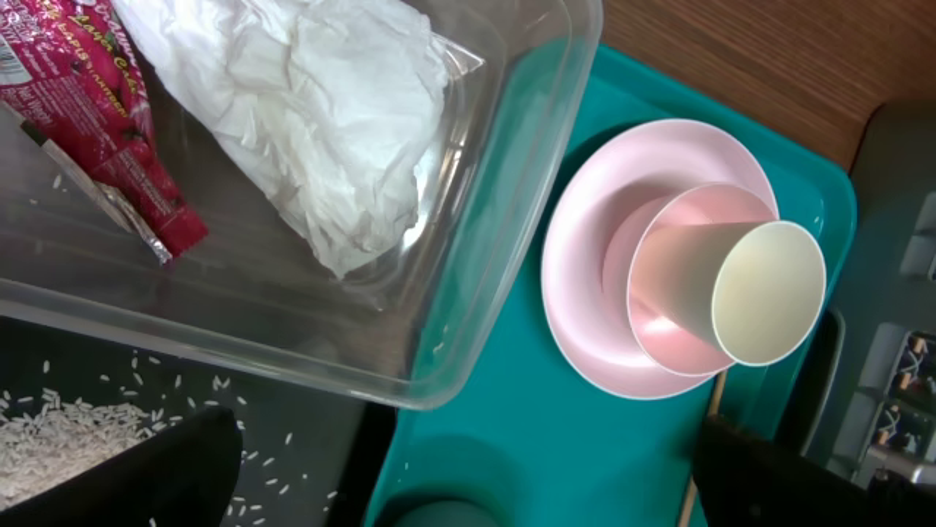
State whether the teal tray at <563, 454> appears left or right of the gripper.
right
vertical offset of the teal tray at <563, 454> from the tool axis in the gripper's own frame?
down 0.199 metres
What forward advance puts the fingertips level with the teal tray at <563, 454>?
0.175 metres
